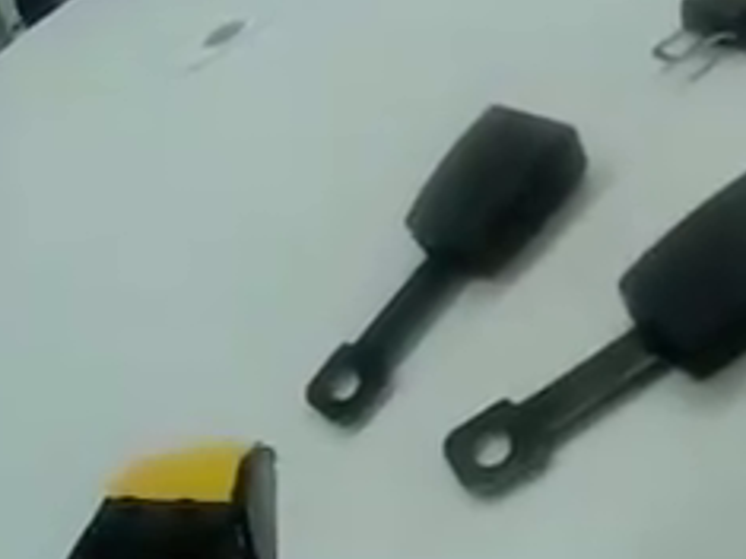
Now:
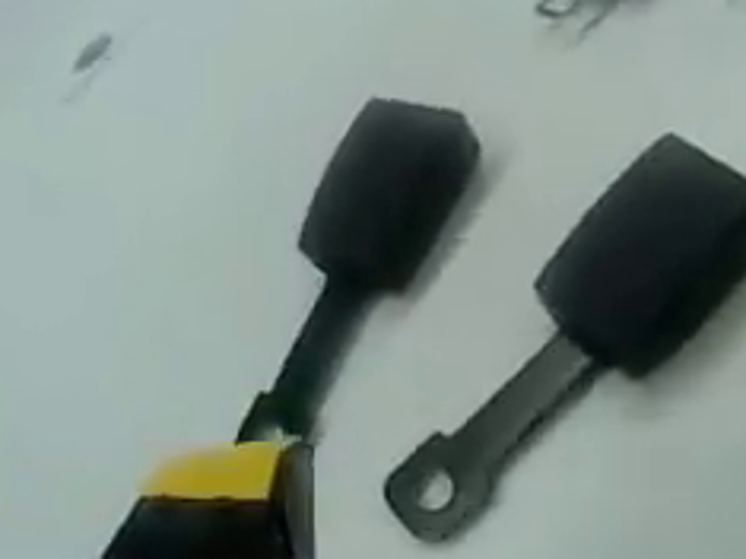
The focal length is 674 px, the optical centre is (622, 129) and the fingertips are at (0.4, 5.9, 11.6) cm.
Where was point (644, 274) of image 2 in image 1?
[718, 286]
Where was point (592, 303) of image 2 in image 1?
[667, 306]
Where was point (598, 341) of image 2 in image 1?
[668, 340]
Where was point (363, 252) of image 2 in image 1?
[464, 236]
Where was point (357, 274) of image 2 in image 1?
[454, 255]
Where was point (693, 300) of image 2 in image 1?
out of view
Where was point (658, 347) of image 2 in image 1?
[723, 353]
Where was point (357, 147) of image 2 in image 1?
[472, 145]
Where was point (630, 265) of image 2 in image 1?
[706, 276]
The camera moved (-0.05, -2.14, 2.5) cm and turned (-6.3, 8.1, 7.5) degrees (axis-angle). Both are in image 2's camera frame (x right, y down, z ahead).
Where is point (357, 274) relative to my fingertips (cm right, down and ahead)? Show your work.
Match in image 1: (454, 255)
Lens distortion: too large to triangulate
Depth ≈ 22.7 cm
Right of the camera ≈ -9.6 cm
Down from the camera ≈ 5.3 cm
From the fingertips = (right, down, depth) - fingertips = (-9.6, 5.3, 22.7) - (0.4, 5.9, 11.6) = (-10.0, -0.6, 11.1) cm
Between the fingers? no
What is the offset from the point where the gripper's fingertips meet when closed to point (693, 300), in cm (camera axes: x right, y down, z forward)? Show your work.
Match in image 1: out of view, so can't triangulate
Depth ≈ 21.2 cm
Right of the camera = (x - centre x) × depth / focal length = (693 - 622) × 21.2 / 674 = 2.2 cm
Down from the camera = (y - centre y) × depth / focal length = (300 - 129) × 21.2 / 674 = 5.4 cm
From the fingertips = (right, down, depth) - fingertips = (2.2, 5.4, 21.2) - (0.4, 5.9, 11.6) = (1.8, -0.5, 9.6) cm
Between the fingers? no
